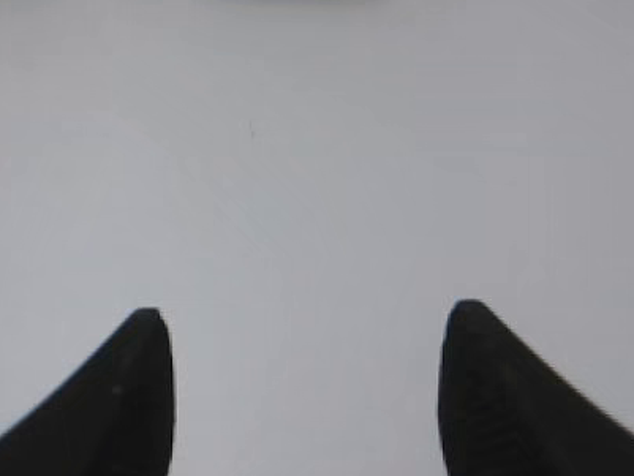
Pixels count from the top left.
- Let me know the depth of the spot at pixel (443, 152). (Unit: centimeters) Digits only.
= 42.7
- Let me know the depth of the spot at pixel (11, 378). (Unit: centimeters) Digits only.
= 35.4
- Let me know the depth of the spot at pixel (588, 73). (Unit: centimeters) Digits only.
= 46.2
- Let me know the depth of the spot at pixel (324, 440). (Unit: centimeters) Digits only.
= 33.4
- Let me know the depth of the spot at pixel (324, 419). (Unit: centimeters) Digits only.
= 33.9
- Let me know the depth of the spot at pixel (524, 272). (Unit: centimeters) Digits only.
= 38.0
